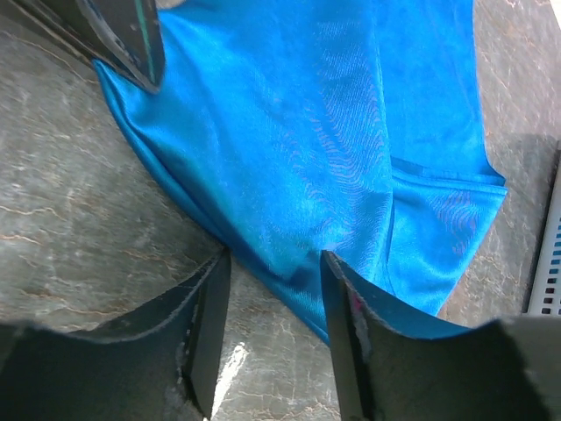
Input: Would you say pixel column 263, row 308 sits under 95 mm away from the camera? Answer in JSON.
Output: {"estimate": false}
Input: How far into the scene is pixel column 186, row 34, counting from the camera, in mm? A rough figure will do. Answer in JSON.
Output: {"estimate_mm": 145}
Input: what depth is pixel column 312, row 273 at
[mm] A rough figure will do. Answer in JSON.
Output: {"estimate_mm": 165}
Input: Give the 3D distance separating pixel column 78, row 326 and pixel column 312, row 273. [mm] A rough figure will do. Answer in JSON.
Output: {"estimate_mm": 99}
Input: Compute the norm of the vector from pixel column 263, row 308 to pixel column 186, row 34. [mm] A rough figure will do. Answer in JSON.
Output: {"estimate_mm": 128}
Input: Given pixel column 396, row 279 and pixel column 78, row 326, return the one closer to the camera. Answer in JSON.
Output: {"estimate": "pixel column 78, row 326"}
